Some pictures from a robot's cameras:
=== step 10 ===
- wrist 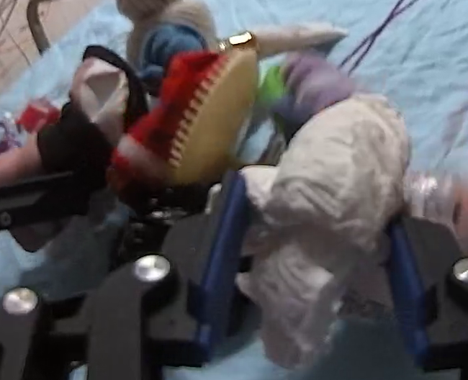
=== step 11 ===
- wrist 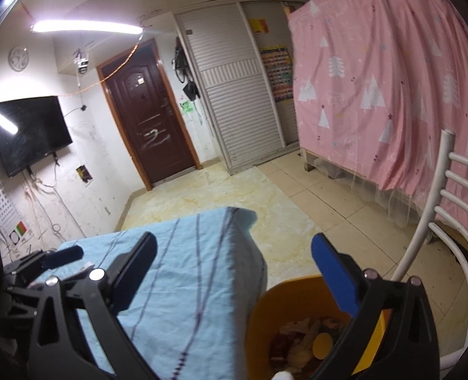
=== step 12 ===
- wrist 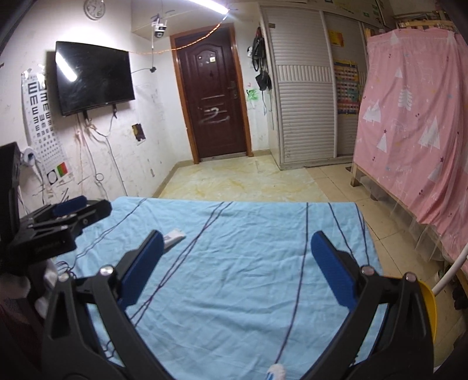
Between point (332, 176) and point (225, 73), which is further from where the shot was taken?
point (225, 73)

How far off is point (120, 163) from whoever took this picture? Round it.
52in

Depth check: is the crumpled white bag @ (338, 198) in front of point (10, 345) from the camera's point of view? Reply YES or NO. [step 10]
NO

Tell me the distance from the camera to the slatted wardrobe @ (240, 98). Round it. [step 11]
72in

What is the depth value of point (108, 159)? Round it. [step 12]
46in

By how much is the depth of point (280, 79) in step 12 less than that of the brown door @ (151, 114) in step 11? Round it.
25in

